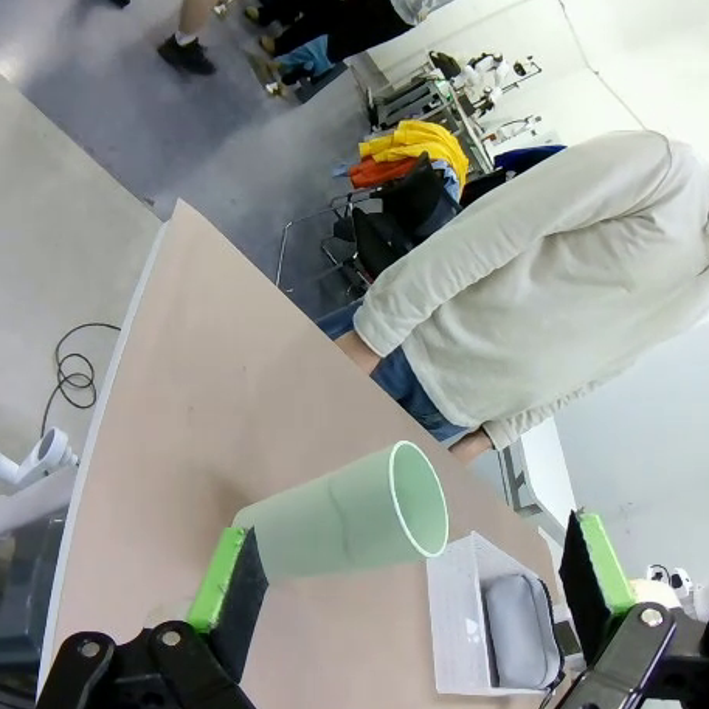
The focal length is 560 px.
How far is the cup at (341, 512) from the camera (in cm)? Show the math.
Physical size ~ 7.5 cm
Opposite edges: (325, 475), (366, 569)
Size in pixels = sqrt((366 - 325)**2 + (569 - 475)**2) = 103 px
Distance = focal length * physical size / size in pixels = 560 * 7.5 / 103 = 40.8 cm
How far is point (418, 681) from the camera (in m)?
0.59
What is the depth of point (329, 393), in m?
0.67
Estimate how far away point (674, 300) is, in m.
0.79
